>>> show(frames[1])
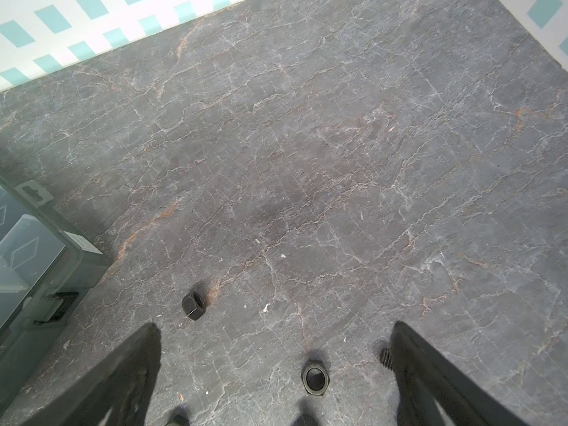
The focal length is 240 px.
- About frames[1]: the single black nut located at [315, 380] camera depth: 20 centimetres
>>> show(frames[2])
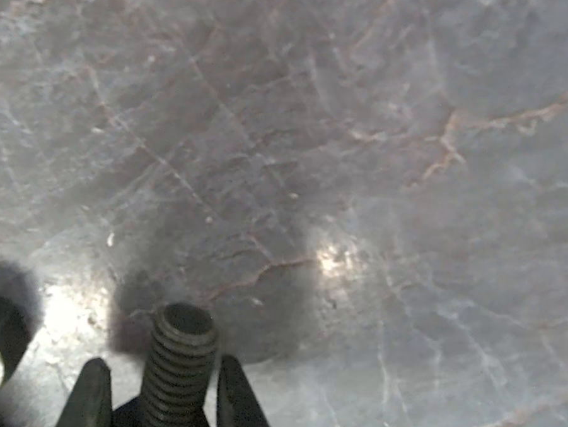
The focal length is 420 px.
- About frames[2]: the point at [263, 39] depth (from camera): 8 centimetres
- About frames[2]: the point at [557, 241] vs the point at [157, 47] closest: the point at [157, 47]
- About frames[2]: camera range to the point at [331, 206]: 10 centimetres
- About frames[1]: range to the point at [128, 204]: 27 centimetres
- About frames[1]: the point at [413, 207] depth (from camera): 24 centimetres
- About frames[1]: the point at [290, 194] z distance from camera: 25 centimetres
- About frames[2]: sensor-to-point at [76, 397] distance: 8 centimetres
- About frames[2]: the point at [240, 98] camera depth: 9 centimetres
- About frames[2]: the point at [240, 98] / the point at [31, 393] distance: 9 centimetres
